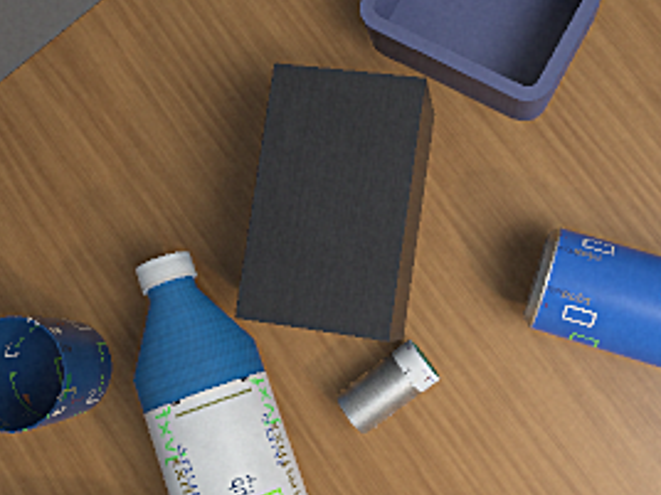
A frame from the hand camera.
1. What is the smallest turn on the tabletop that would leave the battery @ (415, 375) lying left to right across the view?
37 degrees
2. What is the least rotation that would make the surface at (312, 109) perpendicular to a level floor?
90 degrees
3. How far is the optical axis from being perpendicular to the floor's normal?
79 degrees
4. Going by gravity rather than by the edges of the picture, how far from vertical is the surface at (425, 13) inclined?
90 degrees
